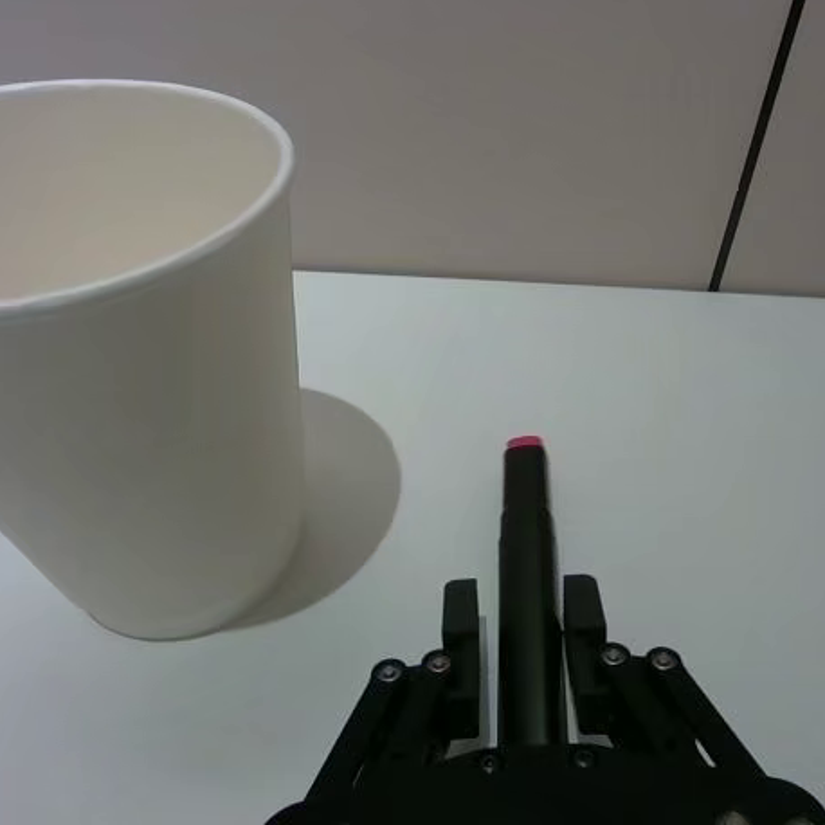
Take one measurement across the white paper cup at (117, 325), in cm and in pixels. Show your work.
True size ≈ 13.4 cm
Edges: (117, 81), (117, 629)
Size in pixels = 629 - 81 = 548 px
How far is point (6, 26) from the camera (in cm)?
24.2
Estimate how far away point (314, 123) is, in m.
0.26
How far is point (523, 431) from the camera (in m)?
0.24
